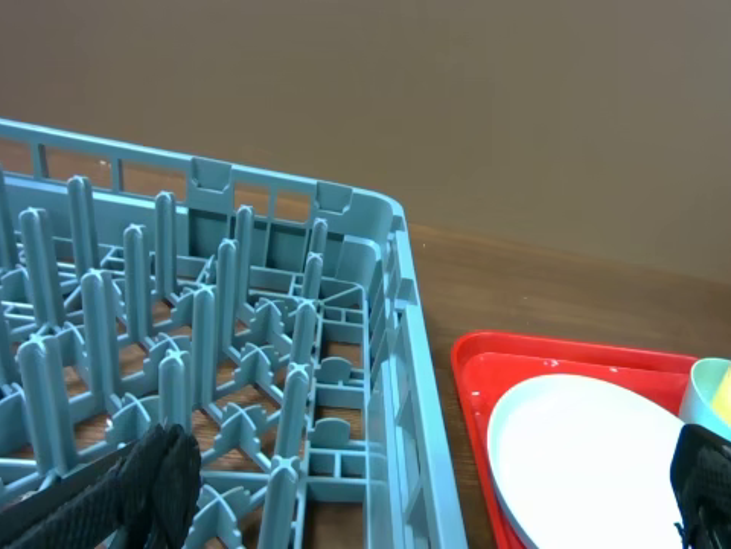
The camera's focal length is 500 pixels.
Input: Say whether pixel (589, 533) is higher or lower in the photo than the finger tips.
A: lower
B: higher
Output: A
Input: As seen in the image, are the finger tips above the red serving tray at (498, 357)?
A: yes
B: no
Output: B
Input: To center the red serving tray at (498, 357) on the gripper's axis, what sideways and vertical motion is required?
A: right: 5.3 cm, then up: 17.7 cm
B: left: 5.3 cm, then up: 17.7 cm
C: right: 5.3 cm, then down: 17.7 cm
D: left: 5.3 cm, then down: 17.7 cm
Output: C
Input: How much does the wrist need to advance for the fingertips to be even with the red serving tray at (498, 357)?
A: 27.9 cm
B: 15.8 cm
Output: A
